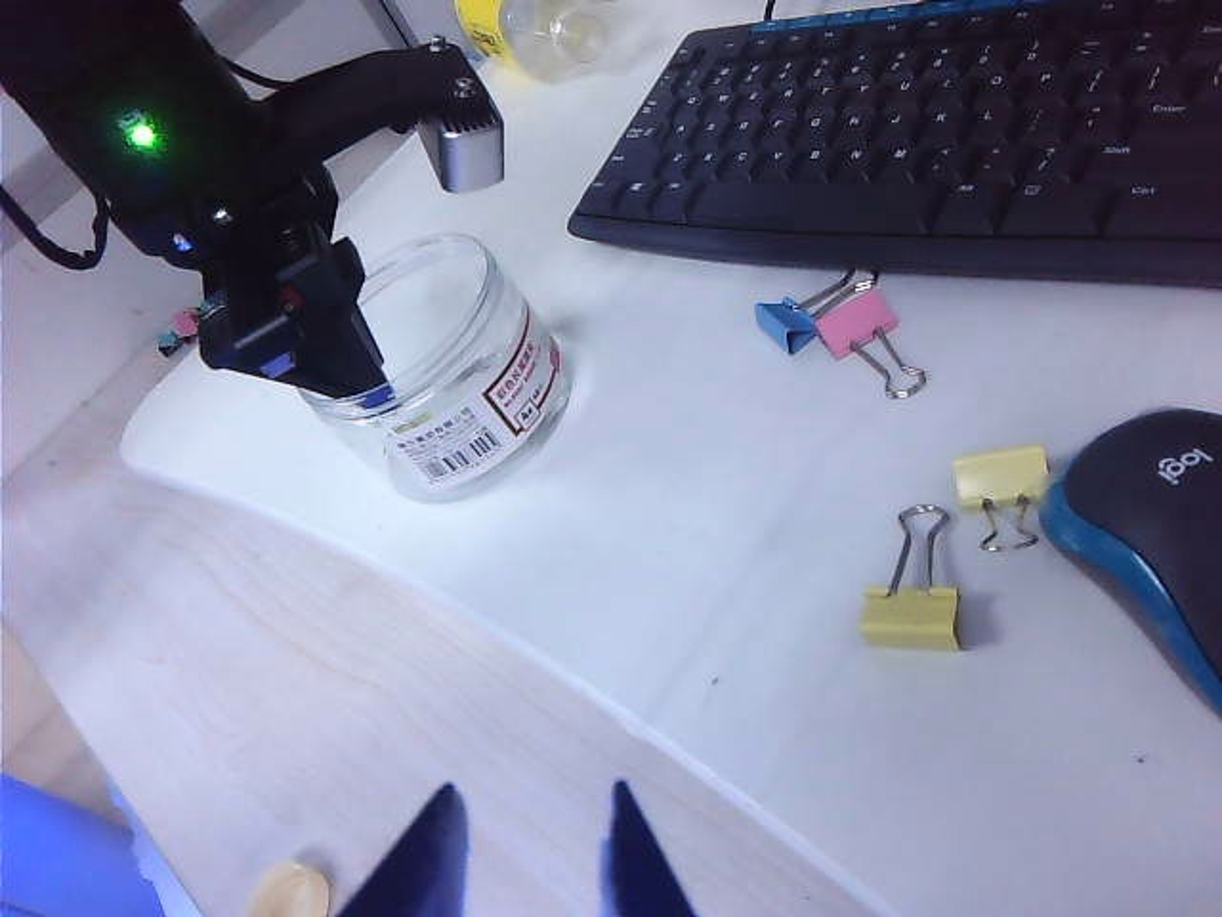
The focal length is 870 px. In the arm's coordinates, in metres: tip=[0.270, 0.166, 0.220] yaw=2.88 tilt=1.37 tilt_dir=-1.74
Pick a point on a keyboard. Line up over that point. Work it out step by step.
Keyboard: at (917, 117)
Going straight down, the gripper lands: below the image
Error right in the image ≈ 0.089 m
Error up in the image ≈ 0.309 m
Image right, in the arm's axes = (cos(yaw), sin(yaw)) = (cos(2.88), sin(2.88)) = (-0.966, 0.259)
Image up, in the arm's axes = (-sin(yaw), cos(yaw)) = (-0.259, -0.966)
Move = error right × image right + error up × image up = 0.089 × (-0.966, 0.259) + 0.309 × (-0.259, -0.966) = (-0.166, -0.275) m
Goal = tip + move = (0.270, 0.166) + (-0.166, -0.275) = (0.104, -0.109) m
Length of the move = √((-0.166)² + (-0.275)²) = 0.321 m
Lined up before moving (within 0.02 m)? 0.321 ≥ 0.02, so no
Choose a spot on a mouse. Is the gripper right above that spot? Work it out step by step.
Mouse: at (1154, 528)
Going straight down, the gripper lands: below the image
Error right in the image ≈ 0.095 m
Error up in the image ≈ 0.094 m
Image right, in the arm's axes = (cos(yaw), sin(yaw)) = (cos(2.88), sin(2.88)) = (-0.966, 0.259)
Image up, in the arm's axes = (-sin(yaw), cos(yaw)) = (-0.259, -0.966)
Move = error right × image right + error up × image up = 0.095 × (-0.966, 0.259) + 0.094 × (-0.259, -0.966) = (-0.116, -0.066) m
Goal = tip + move = (0.270, 0.166) + (-0.116, -0.066) = (0.154, 0.100) m
Length of the move = √((-0.116)² + (-0.066)²) = 0.133 m
Lined up (within 0.02 m)? 0.133 ≥ 0.02, so no
